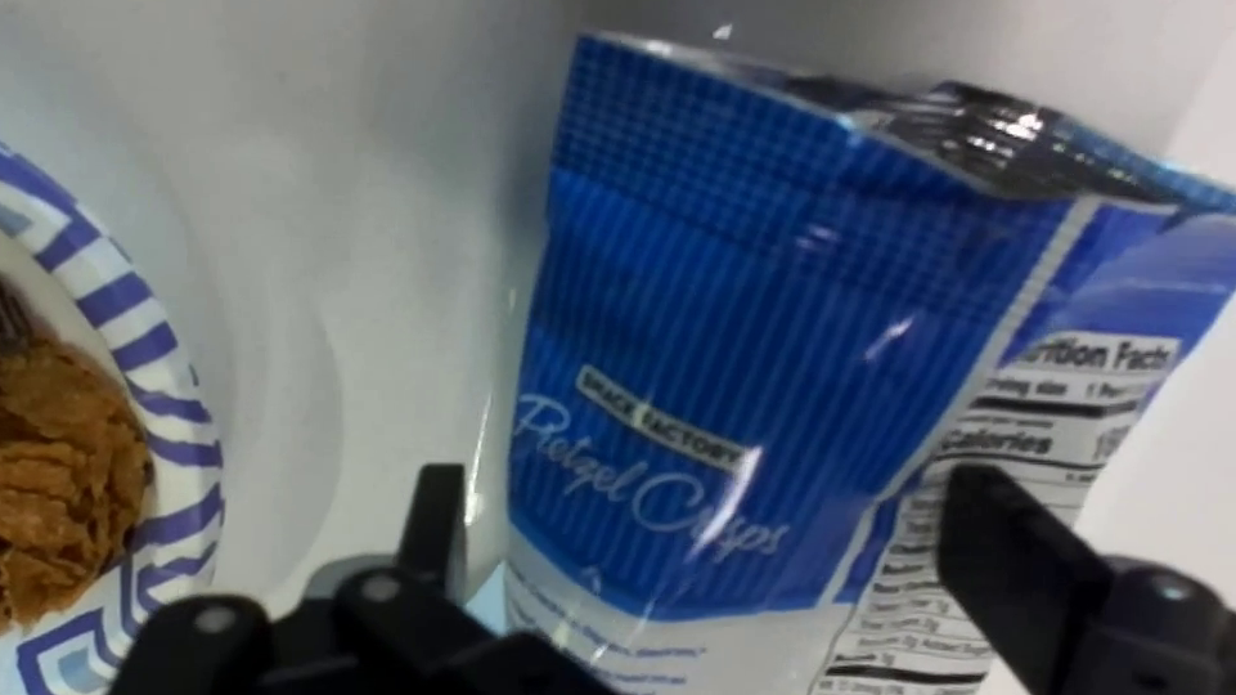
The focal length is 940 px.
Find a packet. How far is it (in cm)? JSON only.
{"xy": [881, 286], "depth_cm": 13.2}
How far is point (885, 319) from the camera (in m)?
0.14
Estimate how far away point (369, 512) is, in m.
0.23
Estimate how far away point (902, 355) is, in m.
0.14
